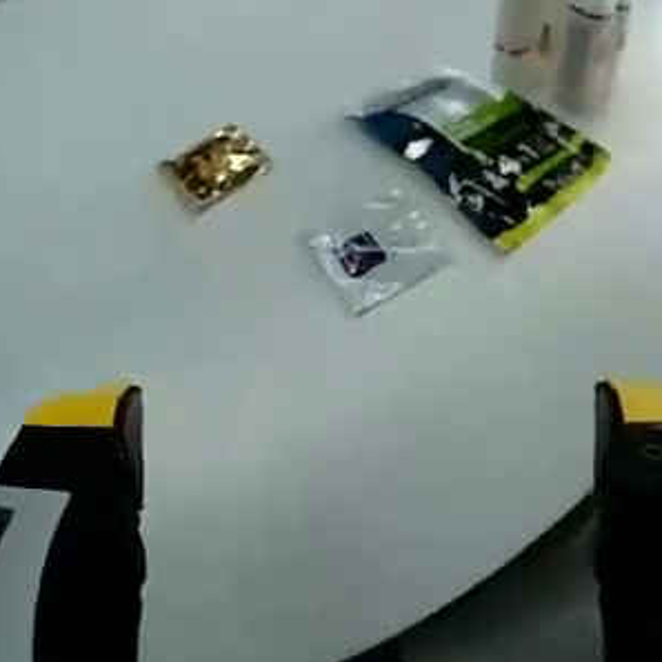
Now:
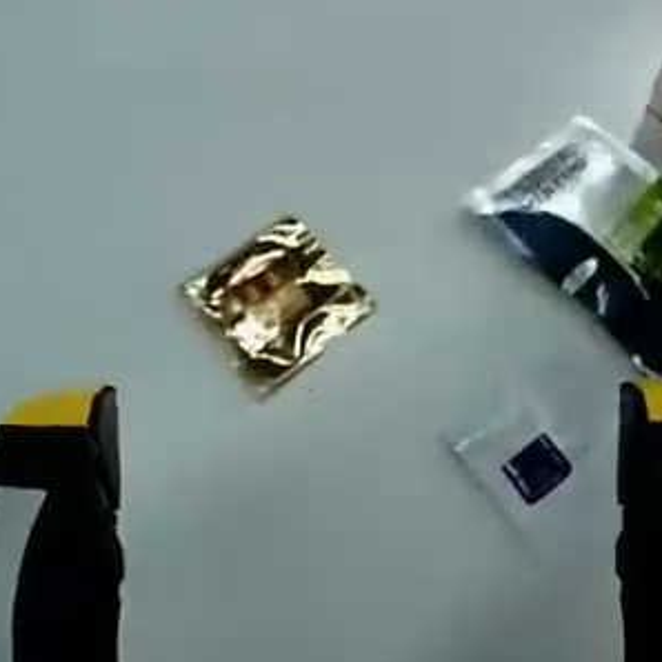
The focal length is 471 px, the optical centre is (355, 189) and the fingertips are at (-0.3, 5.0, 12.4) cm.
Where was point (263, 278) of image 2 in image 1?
[207, 153]
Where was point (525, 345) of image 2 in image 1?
[368, 186]
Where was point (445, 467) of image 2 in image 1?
[301, 253]
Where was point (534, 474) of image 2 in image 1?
[357, 257]
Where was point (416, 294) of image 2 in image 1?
[301, 159]
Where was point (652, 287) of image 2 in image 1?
[478, 157]
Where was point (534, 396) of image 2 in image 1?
[367, 214]
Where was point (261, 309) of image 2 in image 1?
[204, 169]
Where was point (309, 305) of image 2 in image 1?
[234, 166]
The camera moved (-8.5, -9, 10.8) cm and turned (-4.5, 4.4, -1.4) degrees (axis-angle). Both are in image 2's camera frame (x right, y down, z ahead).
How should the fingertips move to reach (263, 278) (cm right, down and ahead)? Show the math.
Same point in image 1: (207, 153)
Lens distortion: small
With the camera's turn undone = (207, 153) rotated by (4.5, -4.4, 1.4) degrees = (166, 110)
Shift in y = 110 - 278 = -168 px
Pixels from centre = 110 - 189 = -79 px
Depth = (focal length × move down - pixels from centre × move ahead) / shift = (471 × (-9) - (-79) × 10.8) / (-168) = (-4239 - (-853.2)) / (-168) = -3385.8 / (-168) = 20.2 cm
Right of the camera ≈ -4.1 cm
Down from the camera ≈ 3.9 cm
Offset = (right, down, depth) - fingertips = (-4.1, 3.9, 20.2) - (-0.3, 5.0, 12.4) = (-3.8, -1.1, 7.8) cm
Would the fingertips close on that exact spot? no
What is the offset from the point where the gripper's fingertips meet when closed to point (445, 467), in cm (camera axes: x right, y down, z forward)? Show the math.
Same point in image 1: (301, 253)
Lens distortion: too large to triangulate
Estimated depth ≈ 14.9 cm
Right of the camera ≈ 3.3 cm
Down from the camera ≈ 10.2 cm
Offset = (right, down, depth) - fingertips = (3.3, 10.2, 14.9) - (-0.3, 5.0, 12.4) = (3.6, 5.2, 2.5) cm
Would the fingertips close on that exact spot? no
